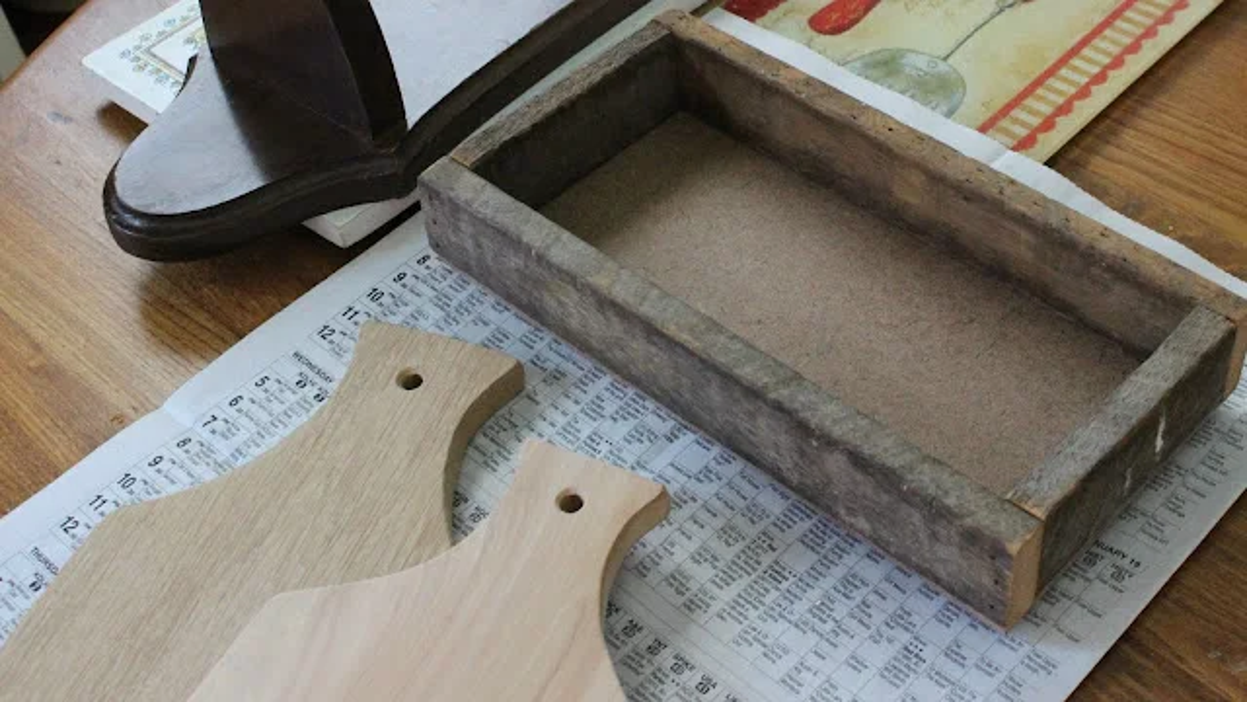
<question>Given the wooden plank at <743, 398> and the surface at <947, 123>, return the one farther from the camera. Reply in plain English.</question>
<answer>Of the pair the wooden plank at <743, 398> and the surface at <947, 123>, the one farther out is the surface at <947, 123>.</answer>
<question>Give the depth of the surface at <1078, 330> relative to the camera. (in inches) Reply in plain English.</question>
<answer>The scene depth at the surface at <1078, 330> is 43.2 inches.</answer>
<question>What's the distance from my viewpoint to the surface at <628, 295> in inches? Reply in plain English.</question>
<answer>The scene depth at the surface at <628, 295> is 42.3 inches.</answer>
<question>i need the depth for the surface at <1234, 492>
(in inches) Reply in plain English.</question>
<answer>The distance between the lens and the surface at <1234, 492> is 41.7 inches.</answer>
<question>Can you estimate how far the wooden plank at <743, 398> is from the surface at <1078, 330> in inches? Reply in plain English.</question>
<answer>Measured in 3D, the distance from the surface at <1078, 330> to the wooden plank at <743, 398> is 6.4 inches.</answer>
